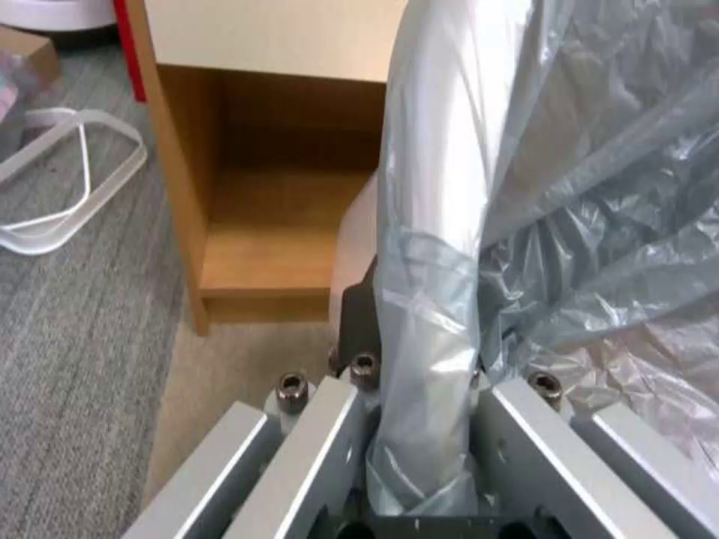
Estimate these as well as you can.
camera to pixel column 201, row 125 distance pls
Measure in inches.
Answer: 17.6 in.
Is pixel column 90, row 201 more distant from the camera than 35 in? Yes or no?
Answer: No.
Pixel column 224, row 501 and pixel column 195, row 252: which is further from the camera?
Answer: Pixel column 195, row 252.
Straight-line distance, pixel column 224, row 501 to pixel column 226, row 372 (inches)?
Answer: 16.6 in.
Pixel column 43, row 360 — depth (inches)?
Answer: 17.4 in.
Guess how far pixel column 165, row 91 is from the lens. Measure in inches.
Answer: 12.7 in.
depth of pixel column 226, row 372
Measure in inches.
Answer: 18.3 in.
